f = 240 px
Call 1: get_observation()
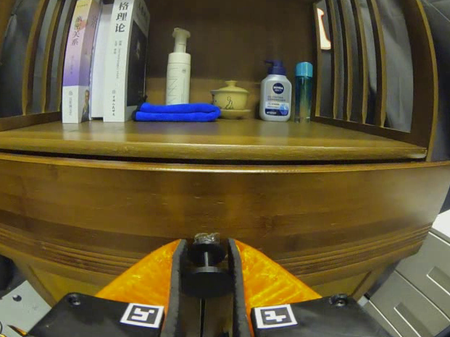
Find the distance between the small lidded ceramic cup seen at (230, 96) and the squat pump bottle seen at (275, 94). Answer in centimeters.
8.6
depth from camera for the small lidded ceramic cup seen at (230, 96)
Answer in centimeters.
40.1
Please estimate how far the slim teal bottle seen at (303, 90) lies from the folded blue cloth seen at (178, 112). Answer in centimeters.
24.9
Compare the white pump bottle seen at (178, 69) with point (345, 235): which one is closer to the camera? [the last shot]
point (345, 235)
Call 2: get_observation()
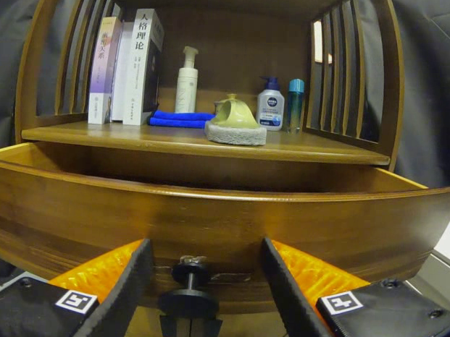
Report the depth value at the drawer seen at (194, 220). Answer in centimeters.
14.0
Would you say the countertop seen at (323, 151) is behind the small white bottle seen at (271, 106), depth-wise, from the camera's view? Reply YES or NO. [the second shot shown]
NO
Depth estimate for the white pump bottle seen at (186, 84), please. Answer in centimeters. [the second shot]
44.7
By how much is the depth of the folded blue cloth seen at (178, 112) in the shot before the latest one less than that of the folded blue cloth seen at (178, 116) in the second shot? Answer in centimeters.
6.8
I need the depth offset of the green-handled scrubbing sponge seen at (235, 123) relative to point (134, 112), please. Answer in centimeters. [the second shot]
-11.2
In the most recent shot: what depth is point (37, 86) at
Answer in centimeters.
23.6
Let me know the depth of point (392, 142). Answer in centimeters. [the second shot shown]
26.8
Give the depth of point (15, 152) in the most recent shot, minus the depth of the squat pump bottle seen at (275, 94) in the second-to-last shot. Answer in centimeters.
-21.6
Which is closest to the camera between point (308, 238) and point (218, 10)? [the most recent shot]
point (308, 238)
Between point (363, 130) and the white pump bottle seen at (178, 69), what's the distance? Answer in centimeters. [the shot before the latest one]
33.0
